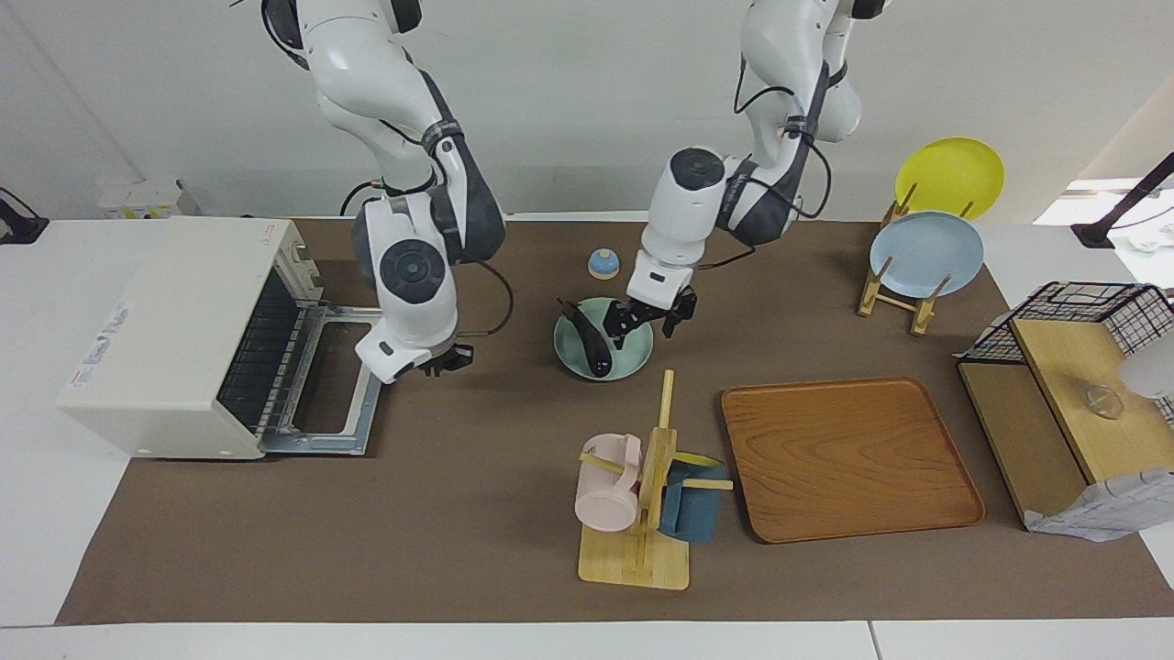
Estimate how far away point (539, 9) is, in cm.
147.5
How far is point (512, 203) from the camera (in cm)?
201.0
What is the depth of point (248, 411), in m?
0.932
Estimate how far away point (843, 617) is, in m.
0.789
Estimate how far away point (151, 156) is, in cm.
177.3
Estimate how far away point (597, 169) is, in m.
1.911
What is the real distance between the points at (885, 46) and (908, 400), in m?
1.142
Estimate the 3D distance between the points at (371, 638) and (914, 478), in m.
0.852
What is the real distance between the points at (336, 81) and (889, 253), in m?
0.978
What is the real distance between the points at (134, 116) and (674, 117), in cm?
161.5
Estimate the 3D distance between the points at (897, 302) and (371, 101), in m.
0.998
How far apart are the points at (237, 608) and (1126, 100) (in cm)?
261.7
